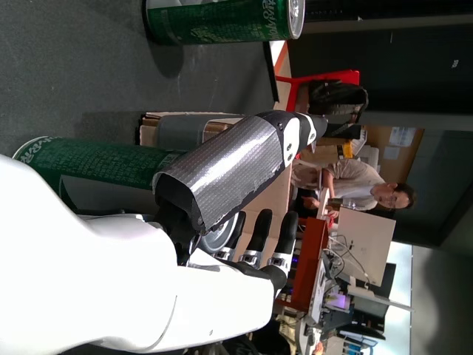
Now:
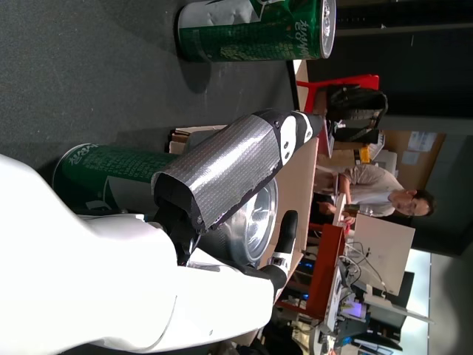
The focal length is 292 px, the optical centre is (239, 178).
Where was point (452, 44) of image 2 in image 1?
[429, 42]
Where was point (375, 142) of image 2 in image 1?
[358, 137]
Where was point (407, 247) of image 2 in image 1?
[388, 239]
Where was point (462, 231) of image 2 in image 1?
[441, 223]
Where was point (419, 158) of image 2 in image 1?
[400, 153]
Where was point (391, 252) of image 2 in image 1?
[373, 244]
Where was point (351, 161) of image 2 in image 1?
[334, 156]
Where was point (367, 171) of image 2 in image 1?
[350, 166]
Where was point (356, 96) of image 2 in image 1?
[337, 91]
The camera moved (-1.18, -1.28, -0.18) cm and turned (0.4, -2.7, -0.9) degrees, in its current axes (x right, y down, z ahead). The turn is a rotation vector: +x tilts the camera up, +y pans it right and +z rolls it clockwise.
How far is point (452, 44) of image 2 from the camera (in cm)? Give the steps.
Match in image 1: (429, 42)
Lens distortion: small
Corrected for the turn = (429, 42) rotated by (-0.4, 2.7, 0.9) degrees = (451, 43)
Shift in x = 451 − 452 = -1 px, too small to triangulate
Estimated depth ≈ 248.1 cm
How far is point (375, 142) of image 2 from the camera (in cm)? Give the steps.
Match in image 1: (358, 137)
Lens distortion: small
Corrected for the turn = (358, 137) rotated by (-0.4, 2.7, 0.9) degrees = (375, 140)
Shift in y = 140 − 142 = -2 px, too small to triangulate
Estimated depth ≈ 344.5 cm
